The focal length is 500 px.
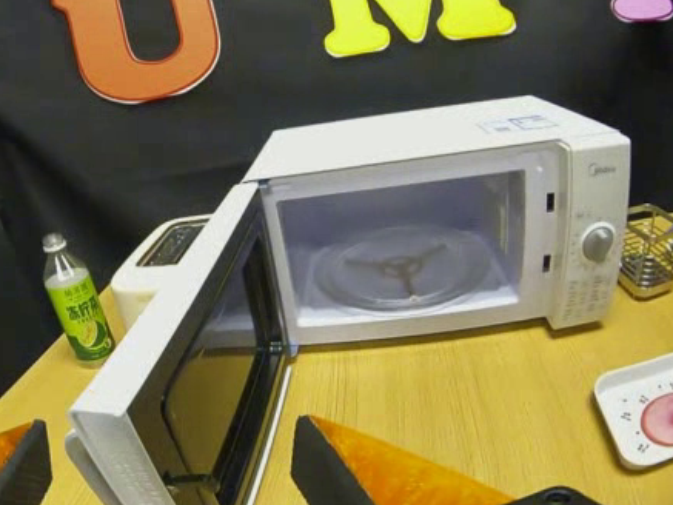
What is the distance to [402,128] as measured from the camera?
578 mm

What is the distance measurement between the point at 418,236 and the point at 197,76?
45.0 centimetres

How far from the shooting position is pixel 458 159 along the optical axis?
1.478 ft

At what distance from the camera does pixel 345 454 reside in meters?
0.128

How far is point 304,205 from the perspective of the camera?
49.4 cm

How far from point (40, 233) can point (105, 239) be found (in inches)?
5.17

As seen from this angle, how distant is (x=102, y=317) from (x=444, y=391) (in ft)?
1.338

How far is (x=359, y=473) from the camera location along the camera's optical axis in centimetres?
11.9

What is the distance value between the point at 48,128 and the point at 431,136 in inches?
24.95

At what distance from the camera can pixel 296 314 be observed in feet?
1.794

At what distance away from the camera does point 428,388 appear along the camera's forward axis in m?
0.486

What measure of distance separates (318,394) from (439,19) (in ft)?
2.209

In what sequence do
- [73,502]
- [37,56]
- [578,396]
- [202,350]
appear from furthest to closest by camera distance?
[37,56] > [578,396] > [73,502] > [202,350]

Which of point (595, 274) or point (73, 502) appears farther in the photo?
point (595, 274)

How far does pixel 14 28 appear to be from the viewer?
63.4 cm

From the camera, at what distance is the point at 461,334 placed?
1.844 feet

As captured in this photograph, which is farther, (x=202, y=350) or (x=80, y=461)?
(x=202, y=350)

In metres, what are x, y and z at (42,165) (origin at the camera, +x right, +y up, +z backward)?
(-0.512, 0.173, -0.741)

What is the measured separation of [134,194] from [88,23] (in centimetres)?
35.3

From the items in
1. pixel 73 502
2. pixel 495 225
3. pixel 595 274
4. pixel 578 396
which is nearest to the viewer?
pixel 73 502

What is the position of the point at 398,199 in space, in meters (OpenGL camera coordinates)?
(0.087, 0.080, -0.675)

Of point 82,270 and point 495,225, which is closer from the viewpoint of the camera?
point 82,270

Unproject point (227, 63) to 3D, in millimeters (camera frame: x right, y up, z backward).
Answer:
(-163, 347, -729)
